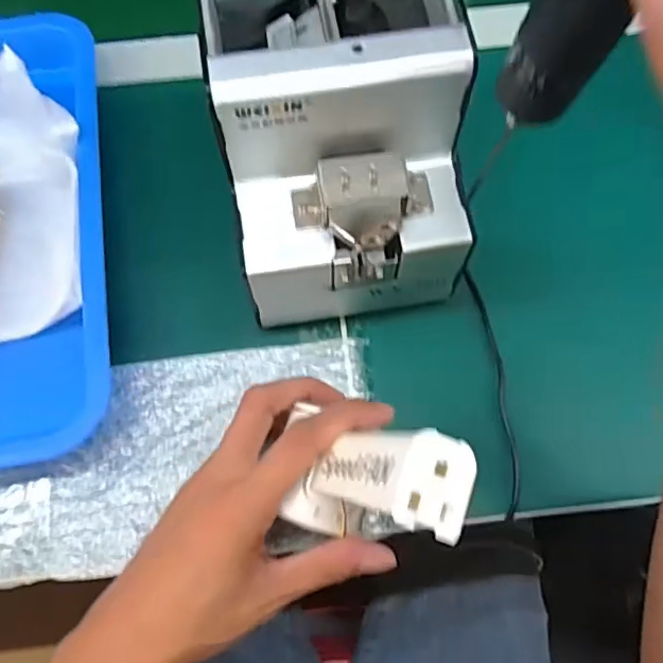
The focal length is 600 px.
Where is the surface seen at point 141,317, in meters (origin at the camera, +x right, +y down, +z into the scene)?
(-0.124, -0.009, 0.389)

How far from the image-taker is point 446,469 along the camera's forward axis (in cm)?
20.6

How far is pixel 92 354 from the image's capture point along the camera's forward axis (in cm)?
33.8

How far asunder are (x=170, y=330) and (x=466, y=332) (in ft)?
0.621

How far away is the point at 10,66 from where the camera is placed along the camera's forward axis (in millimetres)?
418

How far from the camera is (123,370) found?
1.218 feet

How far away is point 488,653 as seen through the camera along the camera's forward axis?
1.595ft

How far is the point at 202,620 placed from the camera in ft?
0.876

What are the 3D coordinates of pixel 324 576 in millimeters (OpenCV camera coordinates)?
(-4, 117, 280)

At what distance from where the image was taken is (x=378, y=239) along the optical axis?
1.036ft

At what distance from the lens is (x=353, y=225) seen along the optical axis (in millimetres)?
317

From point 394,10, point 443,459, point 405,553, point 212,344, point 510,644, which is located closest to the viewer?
point 443,459

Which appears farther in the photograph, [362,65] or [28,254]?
[28,254]

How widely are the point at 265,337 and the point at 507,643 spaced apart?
1.112 ft

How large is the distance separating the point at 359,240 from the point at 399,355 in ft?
0.293

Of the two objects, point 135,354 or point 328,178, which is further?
point 135,354

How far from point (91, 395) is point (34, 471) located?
0.215 feet

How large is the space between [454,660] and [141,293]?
39.0 cm

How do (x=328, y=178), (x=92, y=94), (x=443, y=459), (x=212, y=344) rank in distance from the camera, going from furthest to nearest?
(x=92, y=94) → (x=212, y=344) → (x=328, y=178) → (x=443, y=459)

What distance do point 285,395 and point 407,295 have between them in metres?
0.101

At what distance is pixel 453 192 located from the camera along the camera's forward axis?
0.328 m

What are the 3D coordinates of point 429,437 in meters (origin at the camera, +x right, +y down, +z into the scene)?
(0.033, 0.037, 0.205)

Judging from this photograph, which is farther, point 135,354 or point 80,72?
point 80,72
